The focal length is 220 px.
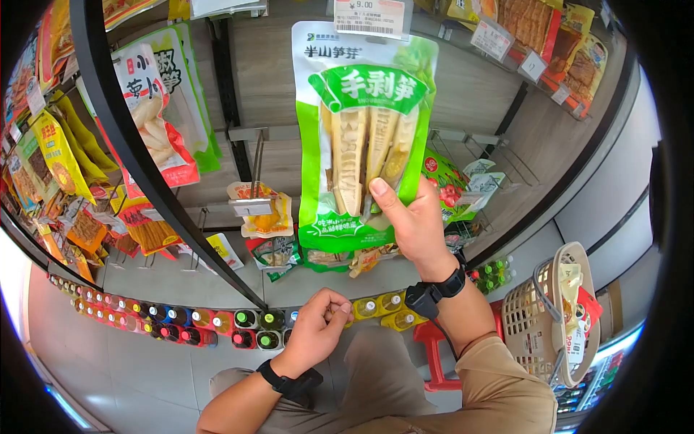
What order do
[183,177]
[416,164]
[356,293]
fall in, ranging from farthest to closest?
[356,293]
[183,177]
[416,164]

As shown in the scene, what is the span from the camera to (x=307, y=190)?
25.9 centimetres

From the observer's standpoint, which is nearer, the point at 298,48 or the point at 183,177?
the point at 298,48

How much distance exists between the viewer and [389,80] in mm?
171

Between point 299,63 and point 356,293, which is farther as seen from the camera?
point 356,293

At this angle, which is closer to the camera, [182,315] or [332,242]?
[332,242]

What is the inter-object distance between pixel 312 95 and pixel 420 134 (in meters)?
0.120

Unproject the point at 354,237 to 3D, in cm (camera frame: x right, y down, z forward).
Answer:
(3.4, 5.4, 28.9)

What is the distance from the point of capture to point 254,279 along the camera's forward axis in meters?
0.763

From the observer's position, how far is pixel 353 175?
0.233 meters

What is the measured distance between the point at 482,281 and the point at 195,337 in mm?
1270

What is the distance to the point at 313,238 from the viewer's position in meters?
0.282

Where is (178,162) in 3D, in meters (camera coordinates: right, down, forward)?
(-0.211, -0.049, 0.259)

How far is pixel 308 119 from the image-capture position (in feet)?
0.648

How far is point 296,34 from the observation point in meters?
0.144

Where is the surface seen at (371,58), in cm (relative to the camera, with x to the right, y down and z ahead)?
(3.8, -12.0, 16.4)

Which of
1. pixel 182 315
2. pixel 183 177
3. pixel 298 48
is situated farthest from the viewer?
pixel 182 315

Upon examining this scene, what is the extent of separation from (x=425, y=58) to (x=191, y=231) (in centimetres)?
32.6

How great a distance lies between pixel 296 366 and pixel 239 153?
0.518 meters

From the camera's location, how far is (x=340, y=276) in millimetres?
812

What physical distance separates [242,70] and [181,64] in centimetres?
24.8

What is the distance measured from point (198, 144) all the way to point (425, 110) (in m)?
0.303

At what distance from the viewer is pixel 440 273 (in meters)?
0.260
